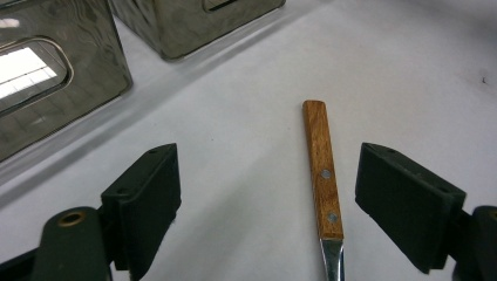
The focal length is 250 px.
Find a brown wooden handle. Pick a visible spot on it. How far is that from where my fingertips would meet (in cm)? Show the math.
Where the fingertips would meet: pixel (271, 155), depth: about 11.2 cm
Brown wooden handle: pixel (328, 217), depth: about 14.1 cm
Forward = object depth - fingertip depth = 14.1 - 11.2 = 2.9 cm
Right of the fingertips: about 3.5 cm
Down from the fingertips: about 3.6 cm
Straight-line distance = sqrt(forward^2 + right^2 + down^2) = sqrt(2.9^2 + 3.5^2 + 3.6^2) = 5.8 cm
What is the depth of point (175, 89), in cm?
18.5
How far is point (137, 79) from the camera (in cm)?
18.5
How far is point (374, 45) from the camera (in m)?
0.251
